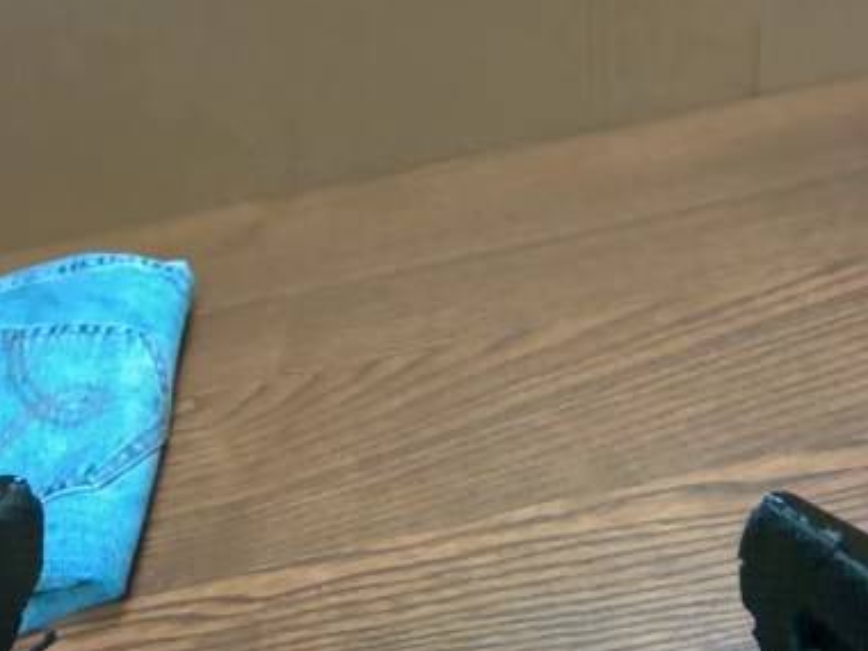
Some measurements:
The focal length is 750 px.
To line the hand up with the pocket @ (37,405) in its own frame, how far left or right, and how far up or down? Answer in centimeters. left by 17.3 and down by 14.9
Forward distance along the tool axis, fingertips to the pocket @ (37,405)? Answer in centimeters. 21.8
